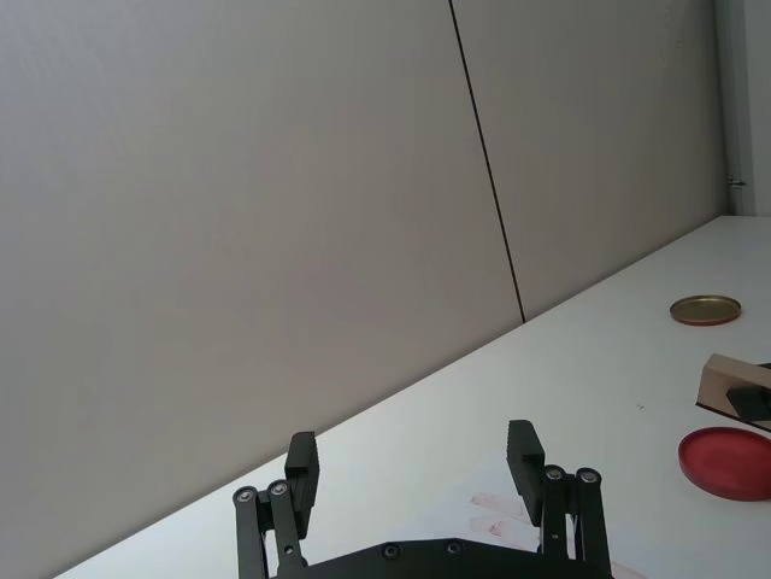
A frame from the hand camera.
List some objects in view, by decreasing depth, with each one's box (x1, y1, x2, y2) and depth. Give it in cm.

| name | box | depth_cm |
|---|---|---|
| gold jar lid | [670, 294, 741, 326] | 50.2 |
| white paper sheet | [393, 456, 690, 579] | 33.9 |
| red lid | [678, 427, 771, 501] | 31.6 |
| brown cardboard box | [696, 353, 771, 432] | 27.4 |

